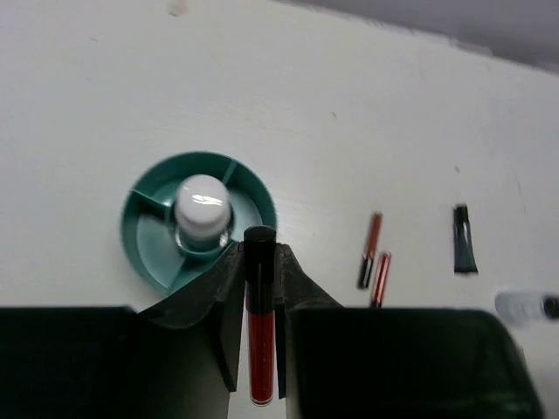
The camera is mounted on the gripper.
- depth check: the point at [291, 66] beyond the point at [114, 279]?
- Yes
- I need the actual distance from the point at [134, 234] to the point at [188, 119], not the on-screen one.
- 6.7 inches
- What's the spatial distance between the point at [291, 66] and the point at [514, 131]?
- 14.9 inches
